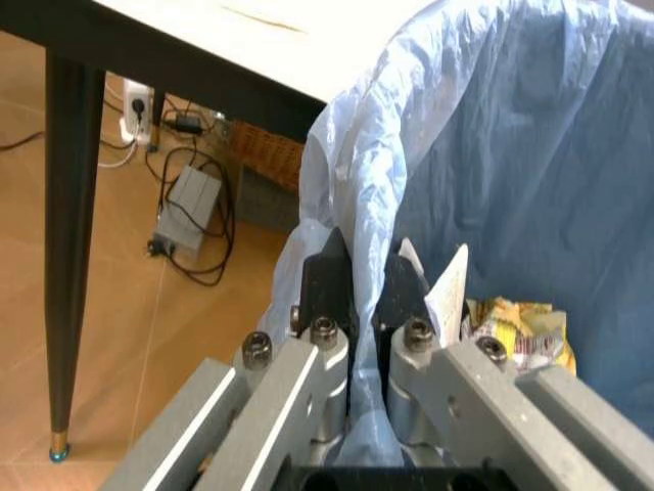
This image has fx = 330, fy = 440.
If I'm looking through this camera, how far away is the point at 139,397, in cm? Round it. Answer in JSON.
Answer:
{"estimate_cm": 78}
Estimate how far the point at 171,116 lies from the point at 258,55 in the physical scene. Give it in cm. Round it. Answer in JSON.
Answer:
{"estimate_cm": 120}
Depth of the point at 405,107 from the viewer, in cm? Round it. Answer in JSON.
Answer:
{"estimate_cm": 14}
